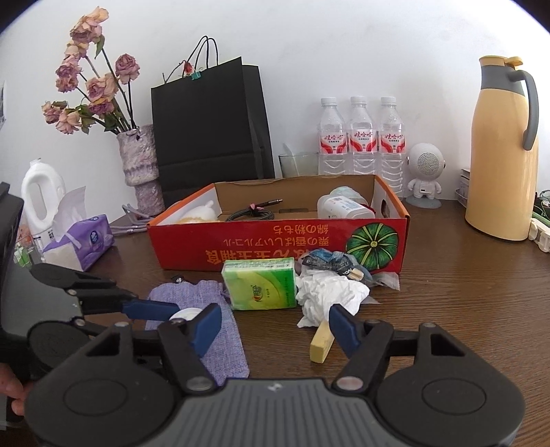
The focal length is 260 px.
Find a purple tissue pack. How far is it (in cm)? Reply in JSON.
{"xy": [83, 241], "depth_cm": 35.9}
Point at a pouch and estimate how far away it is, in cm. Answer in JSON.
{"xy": [227, 348], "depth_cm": 19.9}
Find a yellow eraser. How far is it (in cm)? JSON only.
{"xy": [321, 342], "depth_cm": 17.7}
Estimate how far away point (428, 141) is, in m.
0.461
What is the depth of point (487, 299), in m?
0.202
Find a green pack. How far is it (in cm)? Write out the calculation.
Location: (260, 285)
Endpoints: (225, 286), (294, 283)
Size in pixels = √((294 − 225)² + (286 − 283)²) = 69 px
Actual size ≈ 6.5 cm
Distance = focal length × actual size / size in pixels = 260 × 6.5 / 69 = 24.5 cm
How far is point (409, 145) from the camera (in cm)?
47.8
